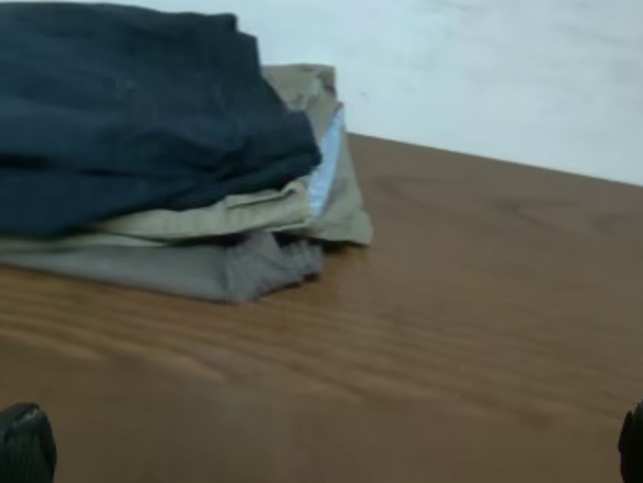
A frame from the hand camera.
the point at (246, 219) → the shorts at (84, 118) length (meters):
0.115
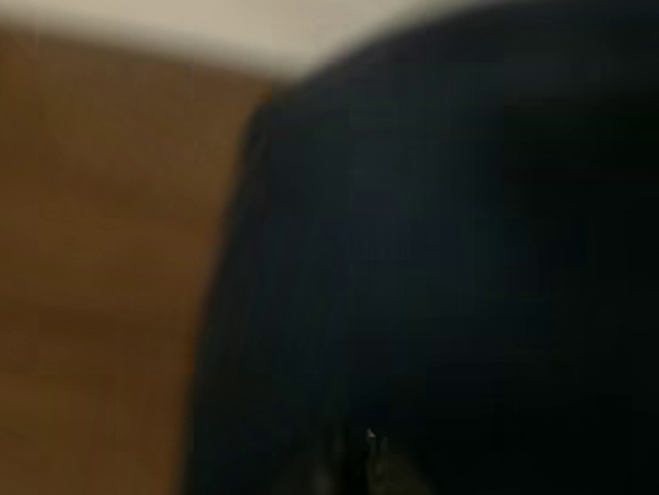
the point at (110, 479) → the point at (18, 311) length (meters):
0.081
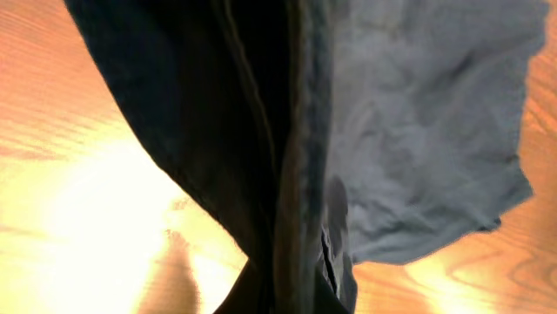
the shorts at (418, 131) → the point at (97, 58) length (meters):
0.319
